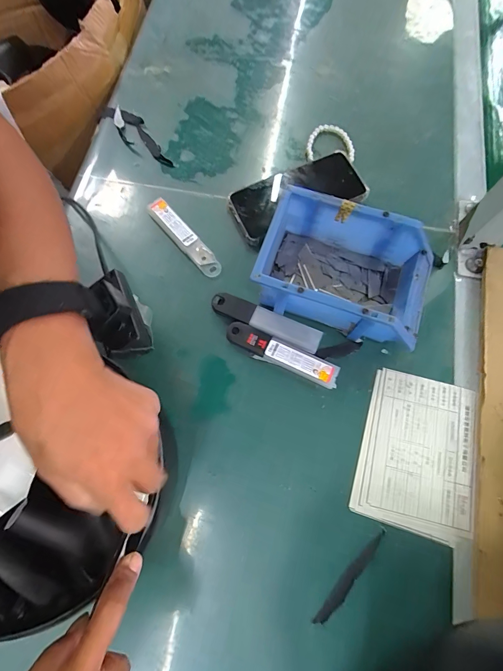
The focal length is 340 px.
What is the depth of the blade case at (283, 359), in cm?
37.0
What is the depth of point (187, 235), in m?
0.41
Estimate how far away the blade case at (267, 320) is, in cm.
38.1
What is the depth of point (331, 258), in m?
0.33
